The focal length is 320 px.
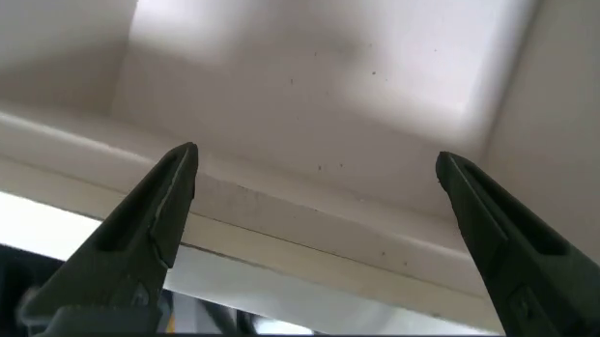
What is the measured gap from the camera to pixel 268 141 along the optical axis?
269mm

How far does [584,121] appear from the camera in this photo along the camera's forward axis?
189 mm

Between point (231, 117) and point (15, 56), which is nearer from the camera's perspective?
point (15, 56)

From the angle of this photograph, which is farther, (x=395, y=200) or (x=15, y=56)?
(x=395, y=200)

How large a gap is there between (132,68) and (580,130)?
0.32 m

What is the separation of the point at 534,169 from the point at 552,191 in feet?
0.07

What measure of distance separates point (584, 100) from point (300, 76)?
0.622ft

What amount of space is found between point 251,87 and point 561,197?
22.6cm

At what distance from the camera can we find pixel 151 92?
0.26 meters

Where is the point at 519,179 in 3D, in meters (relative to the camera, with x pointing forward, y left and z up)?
(0.224, -0.154, -0.007)

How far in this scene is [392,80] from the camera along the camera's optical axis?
271mm

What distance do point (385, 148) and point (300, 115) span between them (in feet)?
0.26

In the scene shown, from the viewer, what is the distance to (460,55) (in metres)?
0.27

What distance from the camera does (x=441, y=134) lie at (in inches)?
10.93

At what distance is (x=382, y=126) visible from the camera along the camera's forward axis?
10.81 inches

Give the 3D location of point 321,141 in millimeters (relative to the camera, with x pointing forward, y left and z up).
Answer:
(272, -18, 23)

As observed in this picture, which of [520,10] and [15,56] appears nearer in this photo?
[15,56]

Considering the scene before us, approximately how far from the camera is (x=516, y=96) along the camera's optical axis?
0.826ft

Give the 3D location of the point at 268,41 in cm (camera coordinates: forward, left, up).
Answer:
(26.0, 2.7, 10.5)

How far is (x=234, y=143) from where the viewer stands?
26.8 centimetres

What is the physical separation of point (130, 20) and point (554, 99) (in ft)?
1.03
